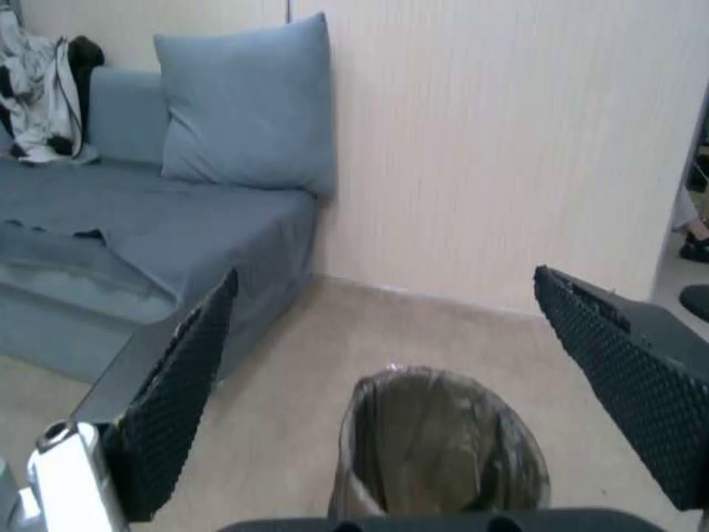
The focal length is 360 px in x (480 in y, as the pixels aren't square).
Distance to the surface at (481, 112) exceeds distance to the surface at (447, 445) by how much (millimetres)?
approximately 644 mm
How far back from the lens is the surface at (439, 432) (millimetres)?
approximately 565 mm
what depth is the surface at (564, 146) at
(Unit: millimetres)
approximately 1170 mm
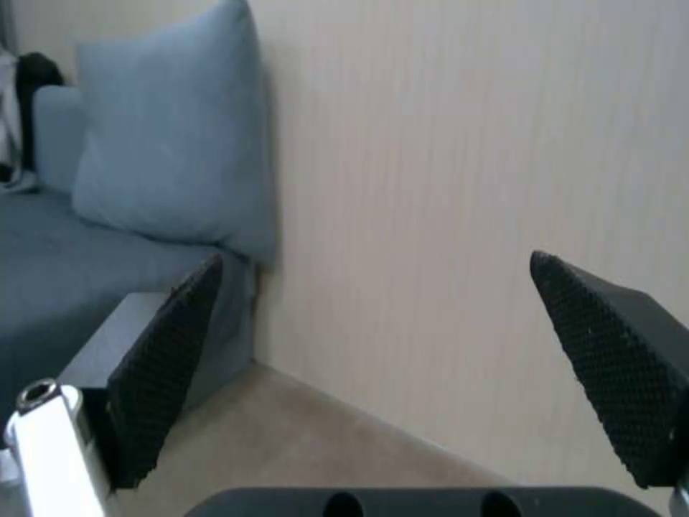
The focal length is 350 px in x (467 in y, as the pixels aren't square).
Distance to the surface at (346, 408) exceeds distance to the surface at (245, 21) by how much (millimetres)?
approximately 155 mm
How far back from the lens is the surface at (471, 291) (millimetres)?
approximately 718 mm
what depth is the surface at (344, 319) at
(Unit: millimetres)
approximately 883 mm
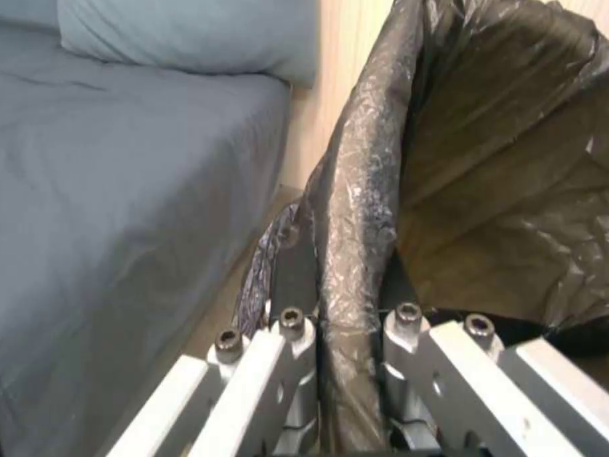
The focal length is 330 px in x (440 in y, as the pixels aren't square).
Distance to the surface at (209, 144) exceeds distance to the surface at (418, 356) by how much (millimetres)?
approximately 438 mm
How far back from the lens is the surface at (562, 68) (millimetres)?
approximately 171 mm
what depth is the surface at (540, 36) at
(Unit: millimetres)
approximately 164 mm
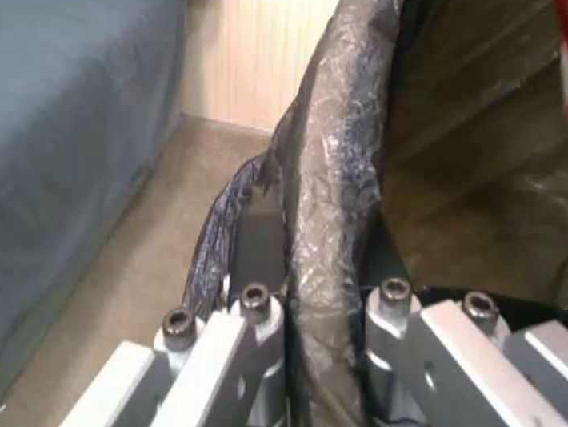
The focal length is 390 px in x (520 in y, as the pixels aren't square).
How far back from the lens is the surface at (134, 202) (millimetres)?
approximately 798 mm
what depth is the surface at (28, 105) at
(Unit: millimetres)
approximately 429 mm
